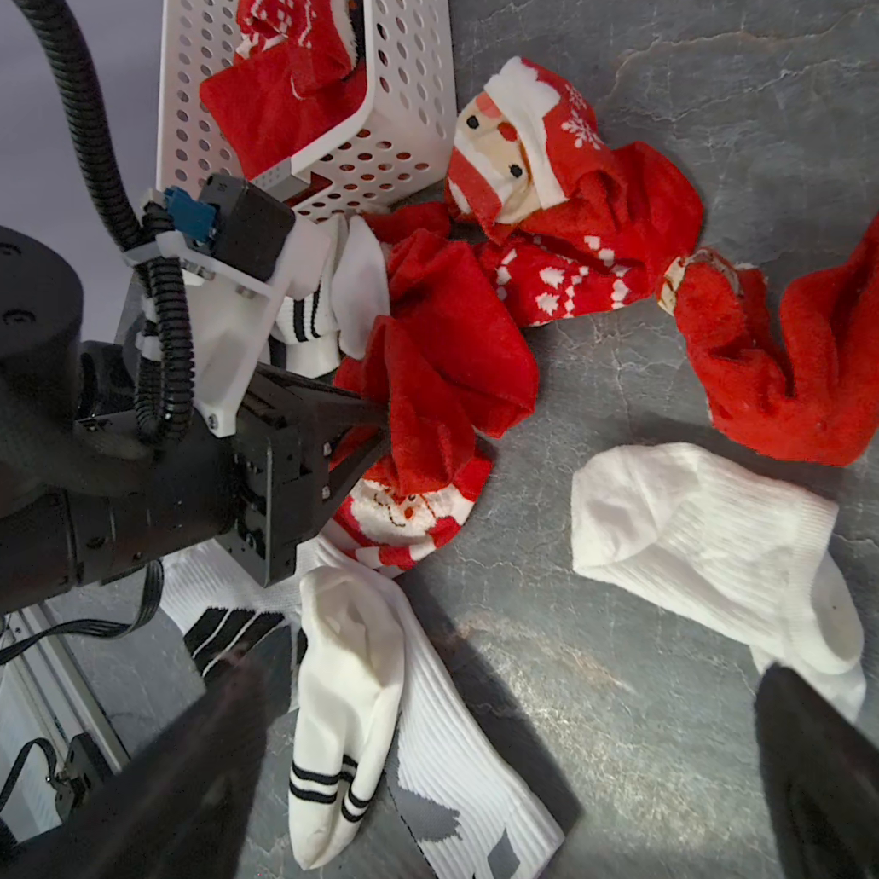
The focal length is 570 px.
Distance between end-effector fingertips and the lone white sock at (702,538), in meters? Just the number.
0.16

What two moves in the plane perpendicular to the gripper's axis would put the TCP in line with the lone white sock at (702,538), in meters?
0.08 right, then 0.07 down

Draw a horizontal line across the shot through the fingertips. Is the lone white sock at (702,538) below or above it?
above

